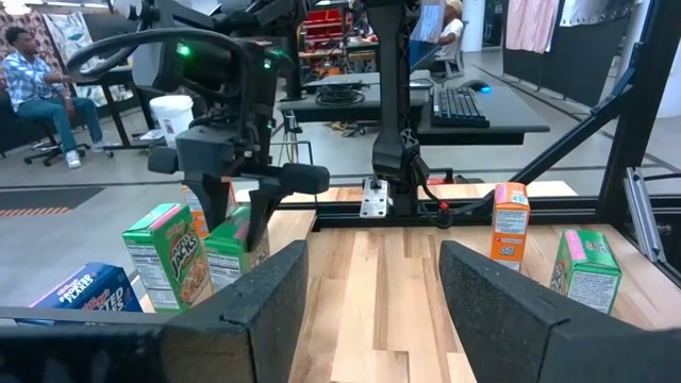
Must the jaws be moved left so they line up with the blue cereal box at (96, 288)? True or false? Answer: true
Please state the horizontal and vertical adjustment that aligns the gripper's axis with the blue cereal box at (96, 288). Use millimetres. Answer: left: 232 mm / down: 128 mm
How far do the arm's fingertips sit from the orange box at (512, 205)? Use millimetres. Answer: around 407 mm
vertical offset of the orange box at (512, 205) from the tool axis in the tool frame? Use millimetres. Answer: down: 114 mm
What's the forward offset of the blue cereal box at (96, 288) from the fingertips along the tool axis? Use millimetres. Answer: around 160 mm
